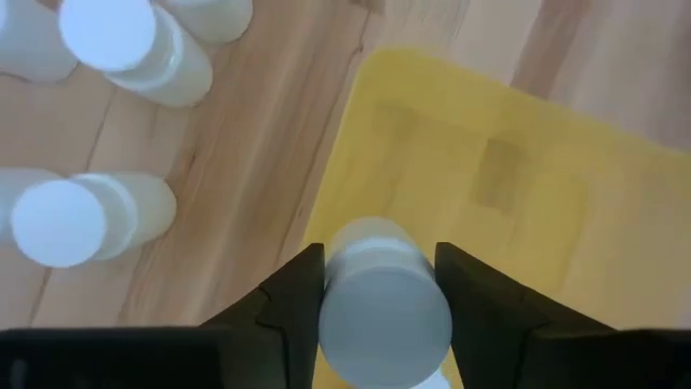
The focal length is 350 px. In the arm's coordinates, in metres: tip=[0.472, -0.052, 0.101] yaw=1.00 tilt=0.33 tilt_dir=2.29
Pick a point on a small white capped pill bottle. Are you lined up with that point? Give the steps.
Small white capped pill bottle: at (384, 303)
Going straight down, the gripper lands at: (381, 256)
Error right in the image ≈ -0.004 m
Error up in the image ≈ -0.006 m
Image right, in the arm's axes = (cos(yaw), sin(yaw)) = (cos(1.00), sin(1.00)) = (0.540, 0.841)
Image up, in the arm's axes = (-sin(yaw), cos(yaw)) = (-0.841, 0.540)
Move = error right * image right + error up * image up = -0.004 * (0.540, 0.841) + (-0.006) * (-0.841, 0.540) = (0.003, -0.007) m
Target = tip + move = (0.472, -0.052) + (0.003, -0.007) = (0.475, -0.059) m
Distance to move = sqrt(0.003^2 + (-0.007)^2) = 0.008 m
Lined up (within 0.02 m)? 0.008 < 0.02, so yes
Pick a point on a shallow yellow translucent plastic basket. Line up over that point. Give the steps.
Shallow yellow translucent plastic basket: at (518, 185)
Going straight down, the gripper lands at: (381, 256)
Error right in the image ≈ 0.112 m
Error up in the image ≈ 0.022 m
Image right, in the arm's axes = (cos(yaw), sin(yaw)) = (cos(1.00), sin(1.00)) = (0.540, 0.841)
Image up, in the arm's axes = (-sin(yaw), cos(yaw)) = (-0.841, 0.540)
Move = error right * image right + error up * image up = 0.112 * (0.540, 0.841) + 0.022 * (-0.841, 0.540) = (0.042, 0.106) m
Target = tip + move = (0.472, -0.052) + (0.042, 0.106) = (0.514, 0.054) m
Distance to move = sqrt(0.042^2 + 0.106^2) = 0.114 m
Lined up to begin with (within 0.02 m)? 0.114 >= 0.02, so no
